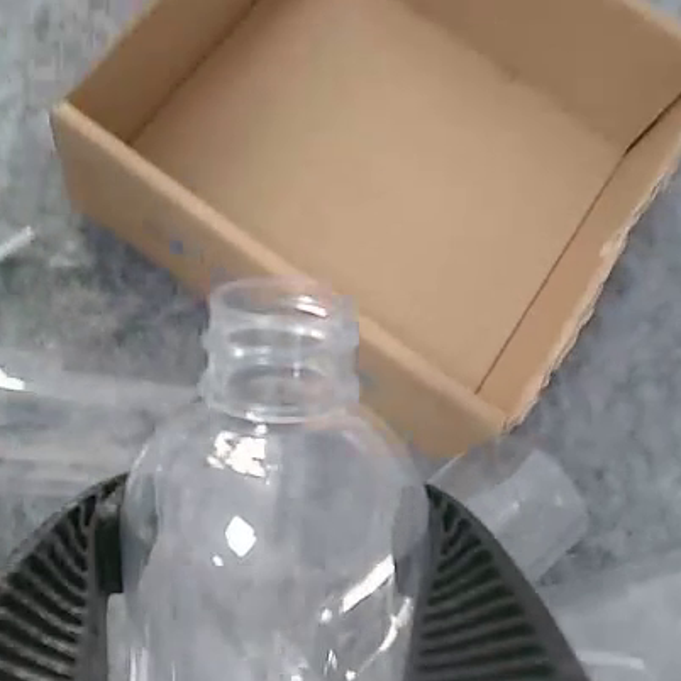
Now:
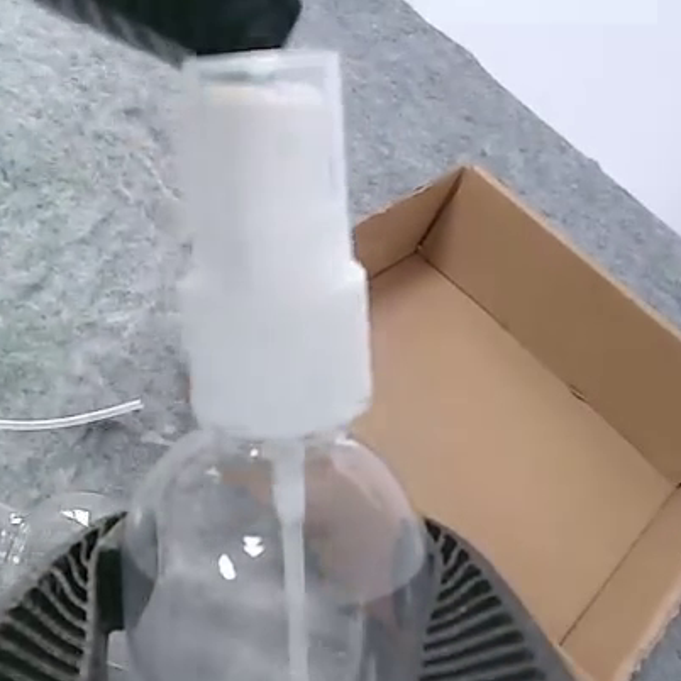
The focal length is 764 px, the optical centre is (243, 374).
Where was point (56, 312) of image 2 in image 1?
out of view
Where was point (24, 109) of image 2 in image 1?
out of view
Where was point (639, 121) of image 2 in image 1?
out of view
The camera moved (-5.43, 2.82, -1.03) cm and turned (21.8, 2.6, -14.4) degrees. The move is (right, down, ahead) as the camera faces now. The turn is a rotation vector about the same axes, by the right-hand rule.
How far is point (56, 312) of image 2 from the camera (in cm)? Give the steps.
In image 1: out of view, so can't triangulate
Depth by eye ~ 35.4 cm
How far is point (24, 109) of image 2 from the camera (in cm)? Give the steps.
In image 1: out of view, so can't triangulate
Depth by eye ~ 42.3 cm
